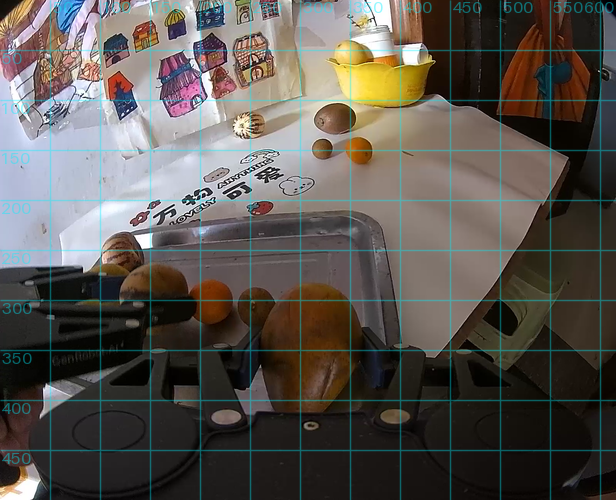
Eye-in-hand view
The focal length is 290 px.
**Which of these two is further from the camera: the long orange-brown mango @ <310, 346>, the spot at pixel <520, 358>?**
The spot at pixel <520, 358>

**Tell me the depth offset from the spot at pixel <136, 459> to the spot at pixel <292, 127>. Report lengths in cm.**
42.4 centimeters

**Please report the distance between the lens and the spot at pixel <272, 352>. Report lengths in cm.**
11.7 centimeters

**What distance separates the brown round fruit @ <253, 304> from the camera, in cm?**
18.6 centimeters

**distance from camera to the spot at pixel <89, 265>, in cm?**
29.3 centimeters

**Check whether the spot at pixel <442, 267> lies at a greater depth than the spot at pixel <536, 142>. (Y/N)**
N

